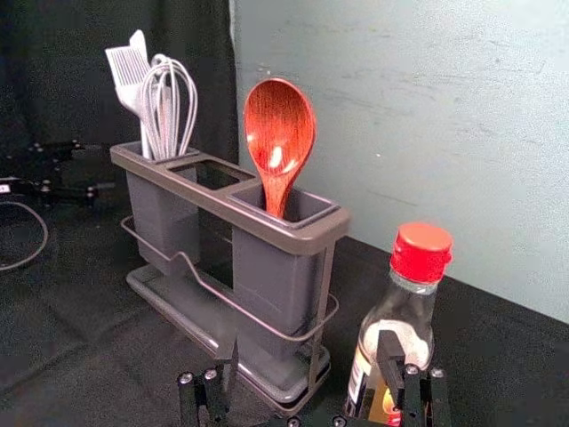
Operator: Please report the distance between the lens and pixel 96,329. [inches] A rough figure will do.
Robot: 13 inches.
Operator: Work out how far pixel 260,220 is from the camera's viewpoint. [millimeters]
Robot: 216 millimeters.
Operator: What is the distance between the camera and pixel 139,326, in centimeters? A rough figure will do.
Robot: 35 centimeters.
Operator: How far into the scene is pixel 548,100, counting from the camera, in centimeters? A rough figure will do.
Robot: 56 centimeters.
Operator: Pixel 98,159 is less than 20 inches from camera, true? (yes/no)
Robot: No.
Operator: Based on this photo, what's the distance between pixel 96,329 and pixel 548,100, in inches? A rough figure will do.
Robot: 28 inches.
